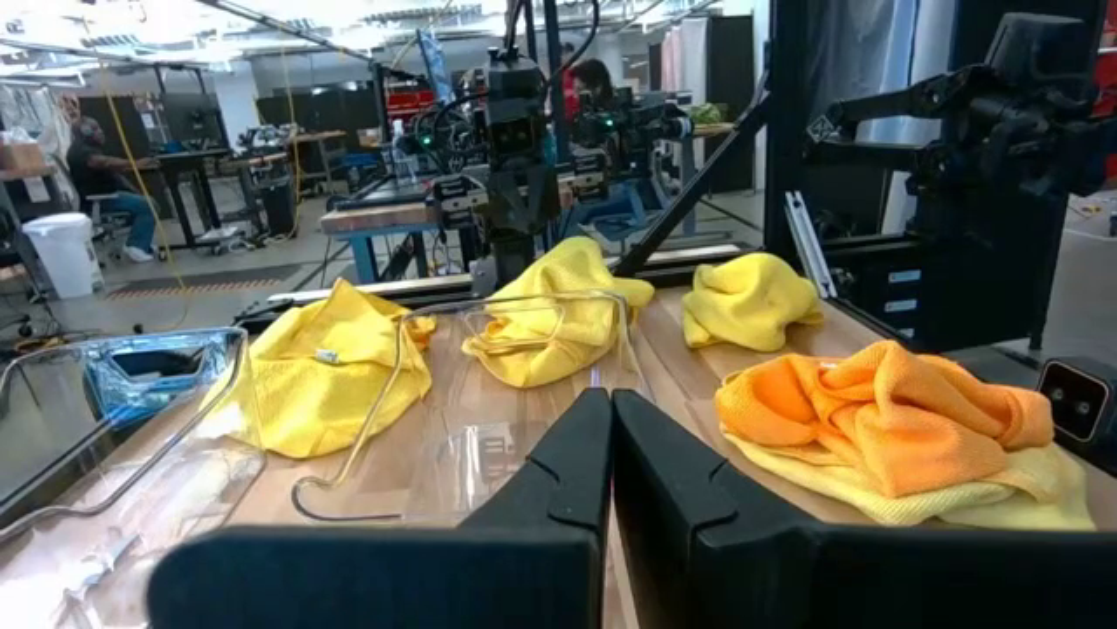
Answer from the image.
The way the yellow towel located at (751, 297) must go, vertically in the frame, to land at the orange towel located at (885, 411) is down.
the depth move for the orange towel located at (885, 411) to reach the yellow towel located at (751, 297), relative to the camera, is farther
